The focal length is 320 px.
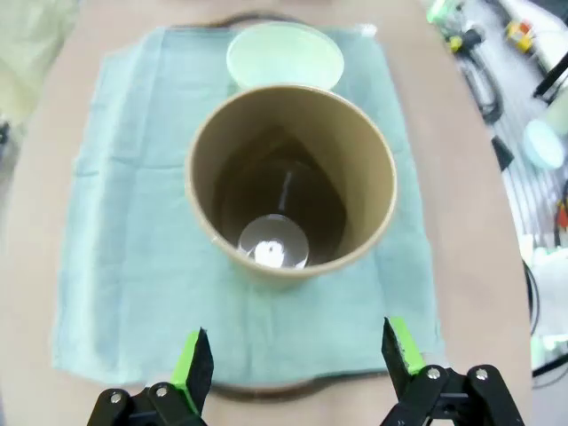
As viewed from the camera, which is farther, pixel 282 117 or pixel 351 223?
pixel 351 223

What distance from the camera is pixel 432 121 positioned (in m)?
0.35

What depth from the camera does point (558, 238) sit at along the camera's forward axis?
440 millimetres

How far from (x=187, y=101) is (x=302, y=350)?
10.58 inches

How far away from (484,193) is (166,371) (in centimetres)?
37.6

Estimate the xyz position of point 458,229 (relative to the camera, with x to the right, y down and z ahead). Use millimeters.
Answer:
(186, 12, 308)

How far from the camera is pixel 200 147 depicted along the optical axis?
0.429 feet

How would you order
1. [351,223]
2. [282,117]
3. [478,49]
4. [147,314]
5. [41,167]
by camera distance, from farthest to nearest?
[478,49]
[41,167]
[147,314]
[351,223]
[282,117]

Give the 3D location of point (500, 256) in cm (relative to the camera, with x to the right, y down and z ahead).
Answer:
(24.3, 4.3, 30.2)

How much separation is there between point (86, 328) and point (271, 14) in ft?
1.46

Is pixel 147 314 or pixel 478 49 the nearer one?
pixel 147 314

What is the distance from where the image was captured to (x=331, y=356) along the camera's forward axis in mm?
248

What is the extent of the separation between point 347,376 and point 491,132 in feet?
1.86

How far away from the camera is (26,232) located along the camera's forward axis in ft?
0.87

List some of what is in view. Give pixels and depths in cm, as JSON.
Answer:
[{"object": "bowl", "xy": [284, 56], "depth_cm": 30.2}]

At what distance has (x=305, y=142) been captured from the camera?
6.87 inches

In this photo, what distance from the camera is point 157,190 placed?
282mm

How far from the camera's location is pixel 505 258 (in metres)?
0.30
